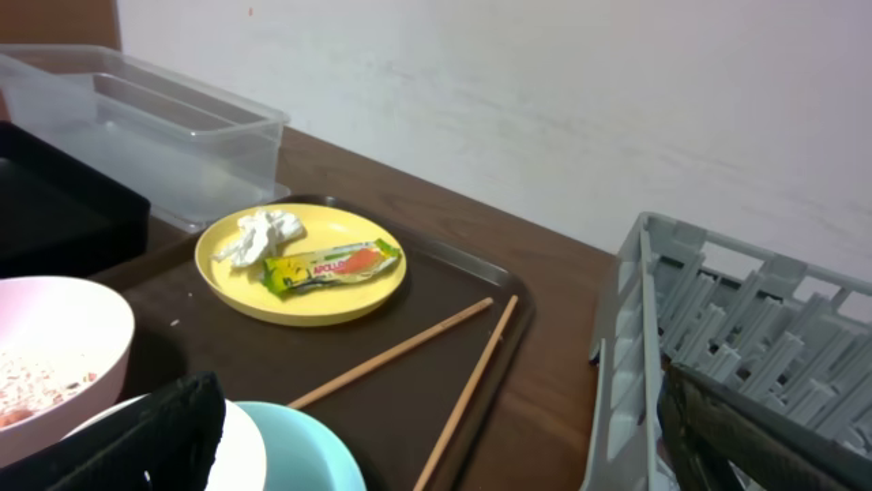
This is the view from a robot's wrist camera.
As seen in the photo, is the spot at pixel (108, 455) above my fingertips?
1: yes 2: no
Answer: 2
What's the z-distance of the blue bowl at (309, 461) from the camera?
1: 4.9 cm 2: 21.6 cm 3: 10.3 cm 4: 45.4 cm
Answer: 2
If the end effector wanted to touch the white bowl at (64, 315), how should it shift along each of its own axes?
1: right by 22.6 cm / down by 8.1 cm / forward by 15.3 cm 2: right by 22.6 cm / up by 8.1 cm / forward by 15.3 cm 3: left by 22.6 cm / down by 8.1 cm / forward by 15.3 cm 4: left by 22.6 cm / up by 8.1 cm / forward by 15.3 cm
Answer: 3
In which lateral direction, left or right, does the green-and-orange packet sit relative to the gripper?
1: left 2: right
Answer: 1
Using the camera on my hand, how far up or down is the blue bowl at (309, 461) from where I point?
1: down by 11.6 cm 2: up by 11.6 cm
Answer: 1
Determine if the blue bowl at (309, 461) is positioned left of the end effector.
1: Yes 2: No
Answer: 1
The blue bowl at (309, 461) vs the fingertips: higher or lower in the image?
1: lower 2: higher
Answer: 1
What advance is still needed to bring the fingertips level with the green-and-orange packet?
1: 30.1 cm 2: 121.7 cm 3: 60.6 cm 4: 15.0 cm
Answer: 1
